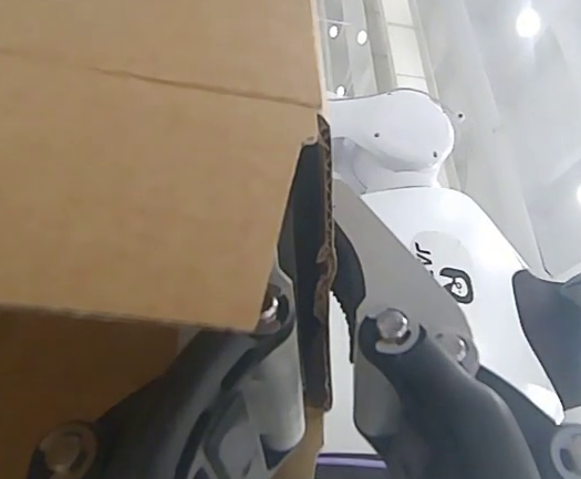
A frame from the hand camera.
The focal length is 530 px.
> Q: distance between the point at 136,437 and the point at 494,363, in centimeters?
42.1
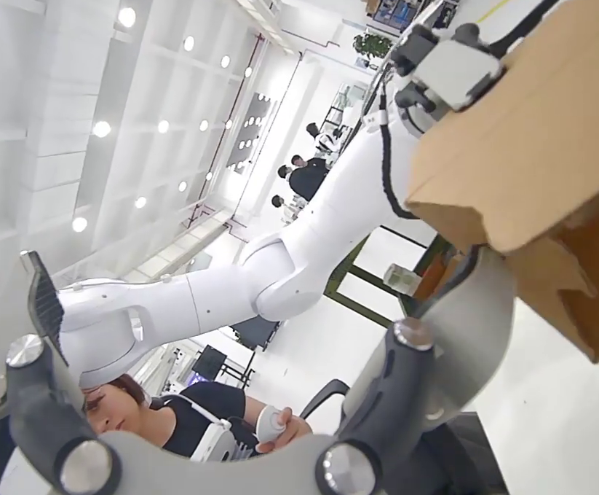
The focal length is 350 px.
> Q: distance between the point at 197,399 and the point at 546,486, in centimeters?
73.8
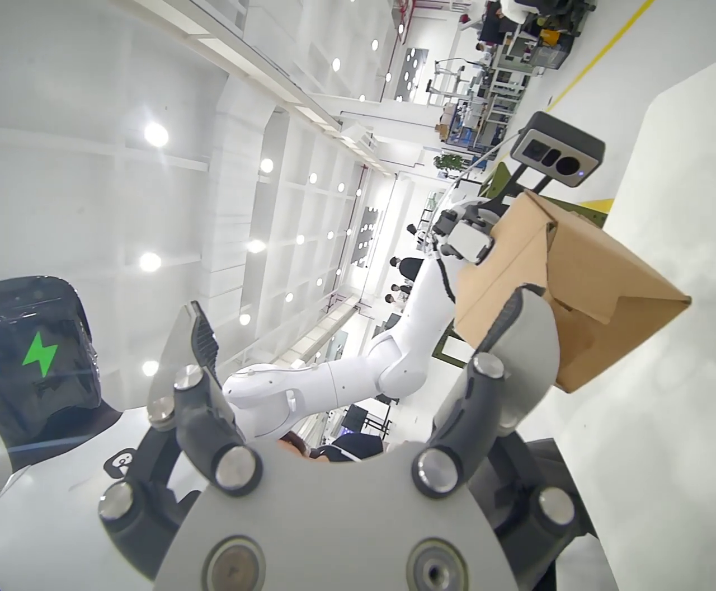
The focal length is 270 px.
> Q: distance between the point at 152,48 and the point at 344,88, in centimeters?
354.6
